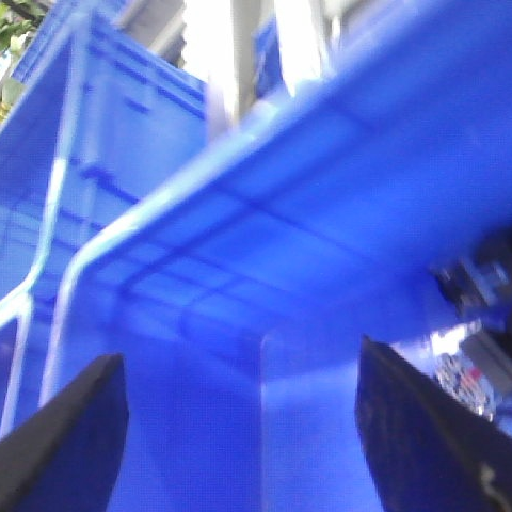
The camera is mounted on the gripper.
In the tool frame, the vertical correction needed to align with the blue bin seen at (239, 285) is 6 cm down.
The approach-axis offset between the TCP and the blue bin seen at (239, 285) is 19 cm.
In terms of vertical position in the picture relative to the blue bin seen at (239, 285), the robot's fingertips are further down.
